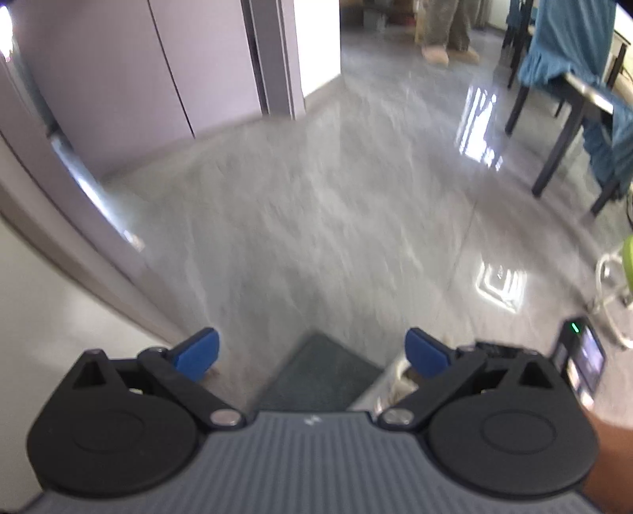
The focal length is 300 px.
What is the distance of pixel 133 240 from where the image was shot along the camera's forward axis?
715mm

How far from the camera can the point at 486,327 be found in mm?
555

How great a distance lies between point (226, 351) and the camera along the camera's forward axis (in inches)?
21.72
